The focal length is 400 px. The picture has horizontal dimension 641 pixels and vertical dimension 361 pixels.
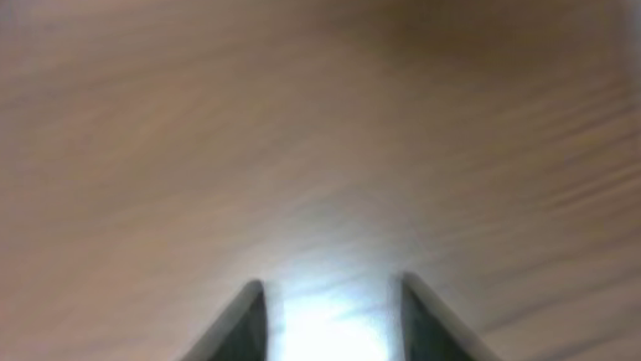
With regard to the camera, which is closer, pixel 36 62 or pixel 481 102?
pixel 481 102

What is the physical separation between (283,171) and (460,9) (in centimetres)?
11.0

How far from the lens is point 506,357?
7.59 inches

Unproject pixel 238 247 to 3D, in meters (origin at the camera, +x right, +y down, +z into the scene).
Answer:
(-0.043, 0.035, 0.212)

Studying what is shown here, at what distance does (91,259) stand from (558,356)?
9.77 inches

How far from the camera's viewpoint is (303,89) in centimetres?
19.1

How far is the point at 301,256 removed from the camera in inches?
8.08

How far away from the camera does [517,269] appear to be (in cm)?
18.5

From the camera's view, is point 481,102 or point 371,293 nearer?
point 481,102

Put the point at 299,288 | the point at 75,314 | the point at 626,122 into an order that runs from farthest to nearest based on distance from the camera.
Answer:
the point at 75,314, the point at 299,288, the point at 626,122

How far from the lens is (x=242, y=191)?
0.206m

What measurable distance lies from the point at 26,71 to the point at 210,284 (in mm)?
156

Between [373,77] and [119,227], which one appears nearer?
[373,77]

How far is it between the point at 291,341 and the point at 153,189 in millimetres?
109

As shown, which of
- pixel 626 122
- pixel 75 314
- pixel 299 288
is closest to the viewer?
pixel 626 122

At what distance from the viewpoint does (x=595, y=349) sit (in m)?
0.184

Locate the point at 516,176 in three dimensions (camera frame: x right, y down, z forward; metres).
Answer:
(0.087, -0.002, 0.178)

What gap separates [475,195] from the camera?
183 millimetres

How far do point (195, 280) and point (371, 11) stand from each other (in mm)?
164

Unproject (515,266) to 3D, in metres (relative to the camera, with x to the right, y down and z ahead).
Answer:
(0.089, 0.039, 0.185)

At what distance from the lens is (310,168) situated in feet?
0.646

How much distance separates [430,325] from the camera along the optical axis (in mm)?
69
